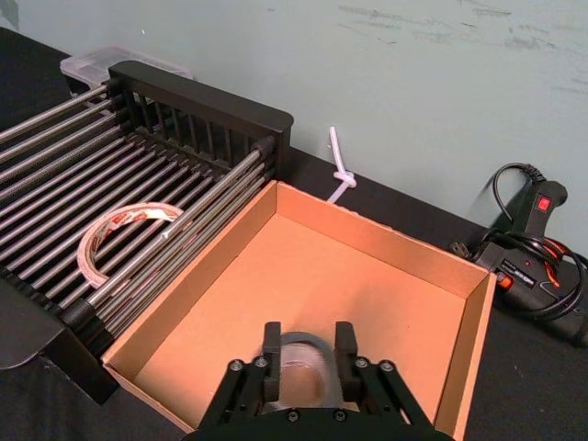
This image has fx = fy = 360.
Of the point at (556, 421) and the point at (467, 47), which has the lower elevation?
The point at (556, 421).
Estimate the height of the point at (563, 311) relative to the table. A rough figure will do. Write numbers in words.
Three centimetres.
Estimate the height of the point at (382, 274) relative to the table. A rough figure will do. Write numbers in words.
Zero centimetres.
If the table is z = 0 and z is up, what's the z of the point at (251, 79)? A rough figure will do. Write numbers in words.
Seven centimetres.
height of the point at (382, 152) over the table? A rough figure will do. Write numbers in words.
Four centimetres.
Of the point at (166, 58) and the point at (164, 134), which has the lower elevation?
The point at (164, 134).
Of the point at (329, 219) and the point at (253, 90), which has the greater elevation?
The point at (253, 90).
